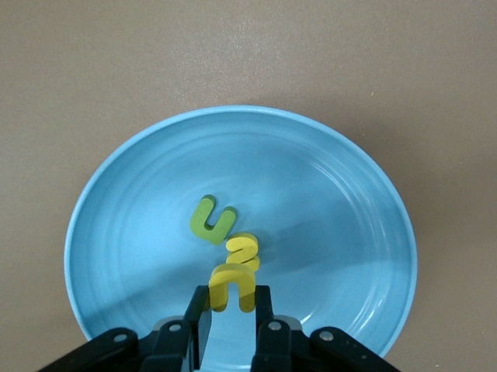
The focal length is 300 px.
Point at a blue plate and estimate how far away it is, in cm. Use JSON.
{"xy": [327, 216], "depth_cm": 18.0}
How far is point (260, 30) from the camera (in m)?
0.16
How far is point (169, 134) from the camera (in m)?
0.16
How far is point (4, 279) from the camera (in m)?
0.20
